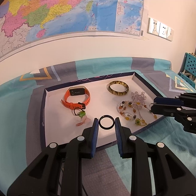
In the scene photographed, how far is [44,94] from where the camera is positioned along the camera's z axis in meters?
0.215

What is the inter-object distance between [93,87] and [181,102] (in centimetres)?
23.0

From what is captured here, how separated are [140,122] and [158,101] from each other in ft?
0.215

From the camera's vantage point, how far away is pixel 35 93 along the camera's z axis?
0.836 ft

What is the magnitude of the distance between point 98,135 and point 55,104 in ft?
0.440

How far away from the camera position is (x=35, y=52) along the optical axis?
0.250m

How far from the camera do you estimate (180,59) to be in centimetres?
52.1

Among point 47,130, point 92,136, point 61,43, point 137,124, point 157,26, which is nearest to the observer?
point 92,136

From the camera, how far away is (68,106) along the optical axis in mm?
210

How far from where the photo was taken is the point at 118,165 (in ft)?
0.416

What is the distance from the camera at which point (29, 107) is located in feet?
0.700

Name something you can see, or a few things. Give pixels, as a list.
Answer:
- thin black ring (106,122)

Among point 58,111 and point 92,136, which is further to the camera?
point 58,111

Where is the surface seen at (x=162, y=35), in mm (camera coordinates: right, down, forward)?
(356, -359, 335)

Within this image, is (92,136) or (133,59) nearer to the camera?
(92,136)

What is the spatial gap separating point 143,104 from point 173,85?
241mm

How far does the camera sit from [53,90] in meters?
0.241

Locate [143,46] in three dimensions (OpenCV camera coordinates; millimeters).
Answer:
(219, -257, 370)
